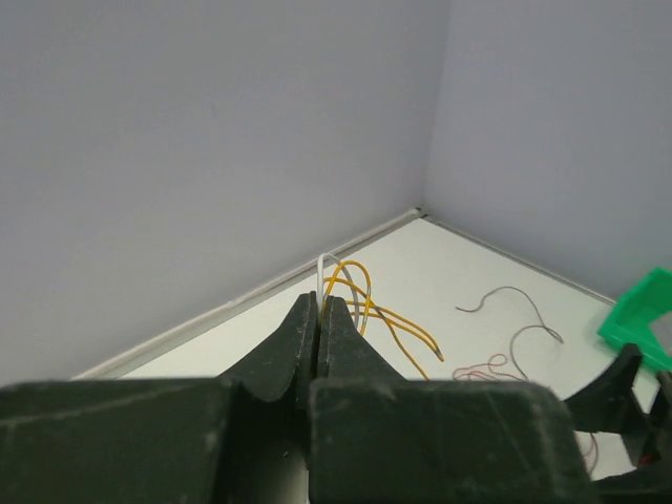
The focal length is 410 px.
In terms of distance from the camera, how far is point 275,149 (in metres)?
0.668

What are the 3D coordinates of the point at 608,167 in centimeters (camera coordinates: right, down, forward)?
(48.1, -16.1, 72.6)

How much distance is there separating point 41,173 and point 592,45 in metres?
0.829

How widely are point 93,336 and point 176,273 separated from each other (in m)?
0.144

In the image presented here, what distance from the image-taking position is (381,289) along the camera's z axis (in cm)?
77.0

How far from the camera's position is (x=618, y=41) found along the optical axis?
650mm

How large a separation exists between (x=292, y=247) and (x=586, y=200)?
56.7 cm

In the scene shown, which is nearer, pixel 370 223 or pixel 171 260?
pixel 171 260

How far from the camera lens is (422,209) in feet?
3.491

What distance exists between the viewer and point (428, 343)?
652 mm

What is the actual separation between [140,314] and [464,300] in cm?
54.6

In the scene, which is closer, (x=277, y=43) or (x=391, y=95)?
(x=277, y=43)

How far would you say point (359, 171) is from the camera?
0.838 metres

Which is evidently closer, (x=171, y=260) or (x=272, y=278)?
(x=171, y=260)

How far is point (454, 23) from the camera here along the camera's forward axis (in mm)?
825

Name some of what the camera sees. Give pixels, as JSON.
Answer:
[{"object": "white cable", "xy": [320, 275]}]

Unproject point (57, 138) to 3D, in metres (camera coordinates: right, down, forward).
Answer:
(-0.312, -0.132, 0.450)

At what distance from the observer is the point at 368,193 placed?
891mm
